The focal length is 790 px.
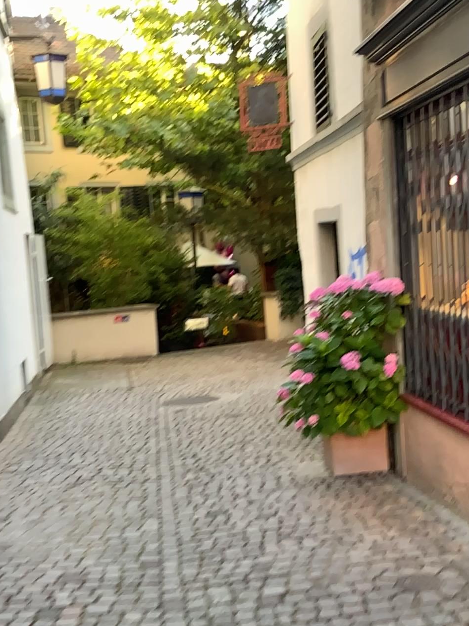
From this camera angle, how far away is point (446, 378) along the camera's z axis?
14.1 feet

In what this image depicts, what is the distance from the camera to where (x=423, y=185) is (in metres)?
4.39

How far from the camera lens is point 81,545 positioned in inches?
166

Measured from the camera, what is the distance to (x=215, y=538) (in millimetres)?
4208

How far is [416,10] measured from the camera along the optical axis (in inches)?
154

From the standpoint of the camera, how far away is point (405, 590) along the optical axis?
330cm

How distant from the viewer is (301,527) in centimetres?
427

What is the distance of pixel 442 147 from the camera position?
4.06m

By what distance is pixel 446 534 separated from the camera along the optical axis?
3913mm

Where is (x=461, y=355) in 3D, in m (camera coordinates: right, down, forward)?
(1.17, 0.22, 4.06)
